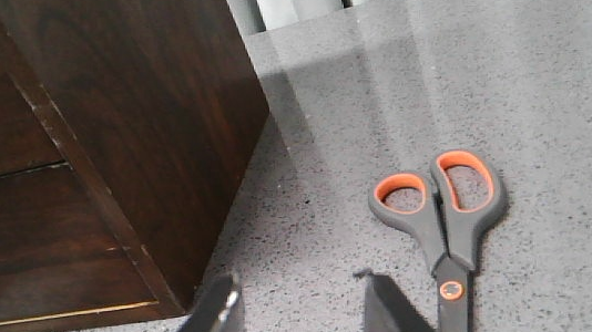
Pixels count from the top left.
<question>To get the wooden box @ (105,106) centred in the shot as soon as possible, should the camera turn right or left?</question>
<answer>Left.</answer>
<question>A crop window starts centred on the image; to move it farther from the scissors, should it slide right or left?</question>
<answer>Left.</answer>
